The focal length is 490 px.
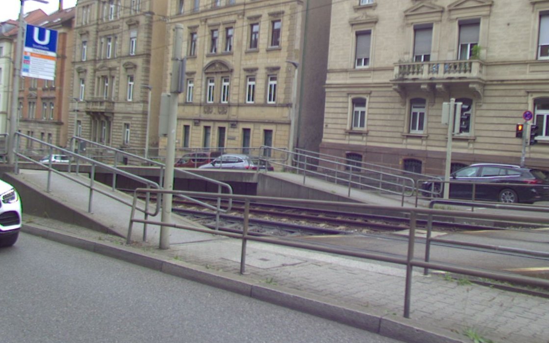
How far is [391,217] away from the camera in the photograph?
13.2 meters

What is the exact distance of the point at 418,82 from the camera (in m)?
23.2

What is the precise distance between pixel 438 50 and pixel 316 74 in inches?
394

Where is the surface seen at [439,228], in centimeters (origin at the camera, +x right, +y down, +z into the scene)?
(387, 130, 1137)

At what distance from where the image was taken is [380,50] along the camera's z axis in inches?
1019

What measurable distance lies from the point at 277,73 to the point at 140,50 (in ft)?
56.0

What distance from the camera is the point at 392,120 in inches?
1001

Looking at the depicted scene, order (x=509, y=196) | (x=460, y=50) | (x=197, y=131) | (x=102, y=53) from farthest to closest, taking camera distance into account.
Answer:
1. (x=102, y=53)
2. (x=197, y=131)
3. (x=460, y=50)
4. (x=509, y=196)

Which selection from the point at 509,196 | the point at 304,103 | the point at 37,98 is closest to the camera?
the point at 509,196

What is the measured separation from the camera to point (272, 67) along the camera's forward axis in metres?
31.6

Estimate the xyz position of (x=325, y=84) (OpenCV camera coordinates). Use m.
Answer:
(3.03, -4.95, 28.50)

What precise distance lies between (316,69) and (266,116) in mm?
4580

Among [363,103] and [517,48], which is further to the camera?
[363,103]

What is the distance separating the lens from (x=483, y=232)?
9.76 metres

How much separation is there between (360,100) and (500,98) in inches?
301

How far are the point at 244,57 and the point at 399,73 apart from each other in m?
12.8

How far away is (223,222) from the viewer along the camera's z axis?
39.9ft

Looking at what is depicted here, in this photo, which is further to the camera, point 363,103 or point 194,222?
point 363,103

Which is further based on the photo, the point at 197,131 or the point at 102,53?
the point at 102,53

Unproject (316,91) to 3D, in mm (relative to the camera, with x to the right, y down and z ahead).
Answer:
(2840, -5194, 32316)

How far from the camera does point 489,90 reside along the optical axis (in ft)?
71.7

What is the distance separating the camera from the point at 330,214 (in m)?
13.7

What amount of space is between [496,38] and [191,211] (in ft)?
52.2
